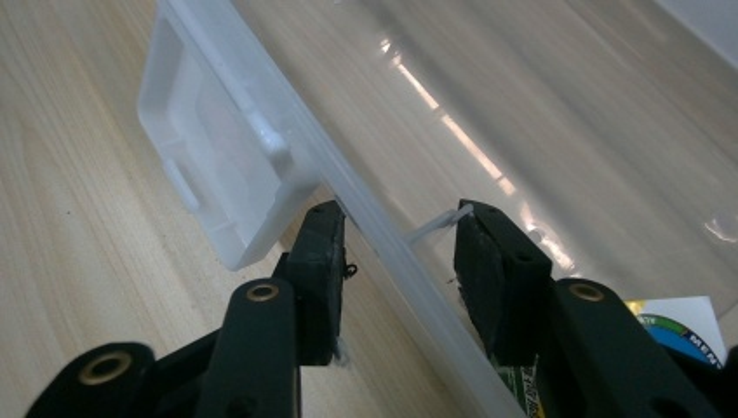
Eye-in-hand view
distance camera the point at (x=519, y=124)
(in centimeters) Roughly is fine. 19
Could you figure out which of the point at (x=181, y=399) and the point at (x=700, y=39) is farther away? point at (x=700, y=39)
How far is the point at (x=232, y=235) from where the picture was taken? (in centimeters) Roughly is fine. 11
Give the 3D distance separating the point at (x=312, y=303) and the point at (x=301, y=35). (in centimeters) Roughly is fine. 17
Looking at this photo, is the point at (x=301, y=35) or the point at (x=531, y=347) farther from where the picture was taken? point at (x=301, y=35)
